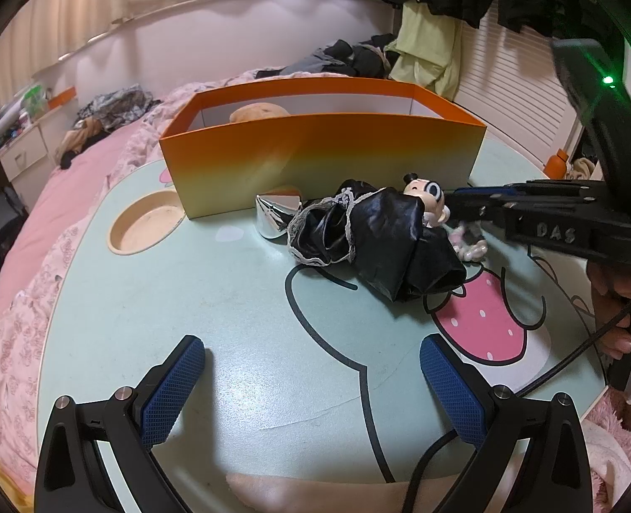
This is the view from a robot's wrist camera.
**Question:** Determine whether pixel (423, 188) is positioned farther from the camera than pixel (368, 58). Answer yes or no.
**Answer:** no

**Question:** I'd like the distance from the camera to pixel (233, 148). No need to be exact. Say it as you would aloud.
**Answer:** fourteen centimetres

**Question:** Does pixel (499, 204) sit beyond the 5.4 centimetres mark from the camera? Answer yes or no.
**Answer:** yes

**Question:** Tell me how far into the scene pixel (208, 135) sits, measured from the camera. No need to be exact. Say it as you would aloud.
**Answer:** thirteen centimetres

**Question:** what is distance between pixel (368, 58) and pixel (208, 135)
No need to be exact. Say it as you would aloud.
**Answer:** one hundred twenty-two centimetres

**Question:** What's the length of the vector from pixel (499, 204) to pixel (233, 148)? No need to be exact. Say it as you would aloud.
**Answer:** sixteen centimetres

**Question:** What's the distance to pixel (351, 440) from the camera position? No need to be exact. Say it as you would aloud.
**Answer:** eight centimetres

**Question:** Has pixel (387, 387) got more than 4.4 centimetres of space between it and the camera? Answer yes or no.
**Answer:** yes

